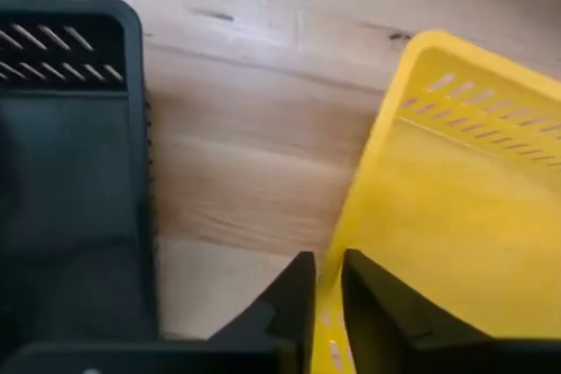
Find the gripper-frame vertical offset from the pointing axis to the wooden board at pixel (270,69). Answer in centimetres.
up: 5.5

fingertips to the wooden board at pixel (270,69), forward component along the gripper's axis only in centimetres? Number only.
6.3

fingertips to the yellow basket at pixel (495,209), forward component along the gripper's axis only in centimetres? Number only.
5.1

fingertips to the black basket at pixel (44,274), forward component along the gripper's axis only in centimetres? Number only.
3.7

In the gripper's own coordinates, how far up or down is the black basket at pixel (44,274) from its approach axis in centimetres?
down: 2.6

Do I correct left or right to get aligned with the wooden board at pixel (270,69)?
left

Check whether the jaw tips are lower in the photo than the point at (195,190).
yes

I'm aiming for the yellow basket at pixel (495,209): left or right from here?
right

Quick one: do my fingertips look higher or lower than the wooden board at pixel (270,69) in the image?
lower

